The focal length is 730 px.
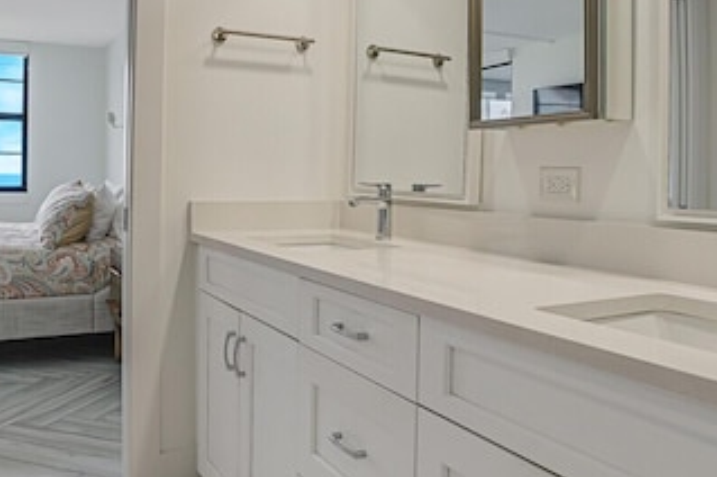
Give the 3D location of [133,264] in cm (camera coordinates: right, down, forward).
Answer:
(-73, 8, 234)

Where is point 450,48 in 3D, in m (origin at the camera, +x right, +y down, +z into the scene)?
(0.28, -0.58, 2.17)

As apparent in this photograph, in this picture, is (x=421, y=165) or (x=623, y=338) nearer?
(x=623, y=338)

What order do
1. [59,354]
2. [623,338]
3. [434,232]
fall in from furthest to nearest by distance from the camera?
[59,354] → [434,232] → [623,338]

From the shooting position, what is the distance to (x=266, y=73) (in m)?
2.49

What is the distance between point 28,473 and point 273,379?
1413mm

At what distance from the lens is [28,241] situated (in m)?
4.34

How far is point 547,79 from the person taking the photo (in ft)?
5.75

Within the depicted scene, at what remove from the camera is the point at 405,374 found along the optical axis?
1.28 m

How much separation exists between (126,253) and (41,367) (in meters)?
2.07

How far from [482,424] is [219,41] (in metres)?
1.72

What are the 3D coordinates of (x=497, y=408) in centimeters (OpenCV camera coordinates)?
(20, 24, 108)

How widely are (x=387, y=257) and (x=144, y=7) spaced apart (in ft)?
3.82

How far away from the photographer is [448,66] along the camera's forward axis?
86.2 inches

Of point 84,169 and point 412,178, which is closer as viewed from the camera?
point 412,178

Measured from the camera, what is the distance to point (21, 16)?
18.9ft

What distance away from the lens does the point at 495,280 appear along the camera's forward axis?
4.77 ft

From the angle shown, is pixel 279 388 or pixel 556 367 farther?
pixel 279 388

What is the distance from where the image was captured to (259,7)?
246cm

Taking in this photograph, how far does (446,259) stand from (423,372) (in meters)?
0.61

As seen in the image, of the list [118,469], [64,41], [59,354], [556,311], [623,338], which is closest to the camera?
[623,338]

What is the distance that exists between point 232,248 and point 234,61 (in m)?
0.75

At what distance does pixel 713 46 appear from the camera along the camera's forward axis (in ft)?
4.74
